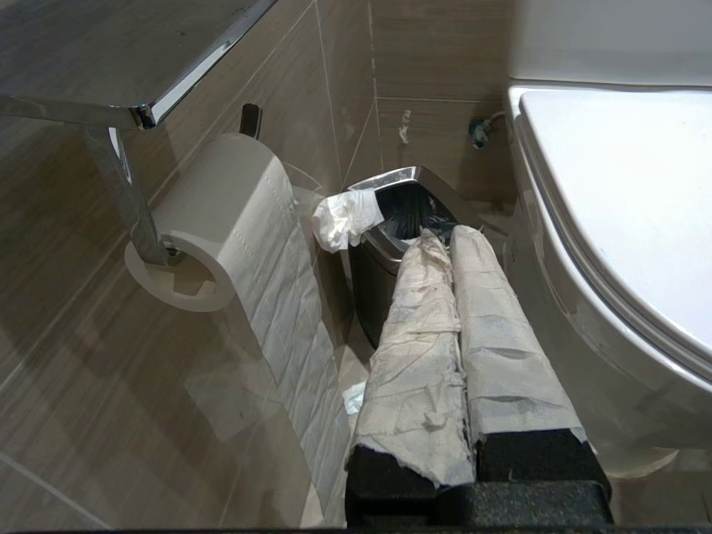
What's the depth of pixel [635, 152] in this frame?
Around 54.2 centimetres.

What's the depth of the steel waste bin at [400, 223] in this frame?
Around 86.6 centimetres.

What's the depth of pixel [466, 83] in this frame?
Around 100.6 centimetres.

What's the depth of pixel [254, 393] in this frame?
Around 53.8 centimetres.

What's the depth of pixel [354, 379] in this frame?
Around 84.6 centimetres.

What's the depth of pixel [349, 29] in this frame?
Around 81.1 centimetres.

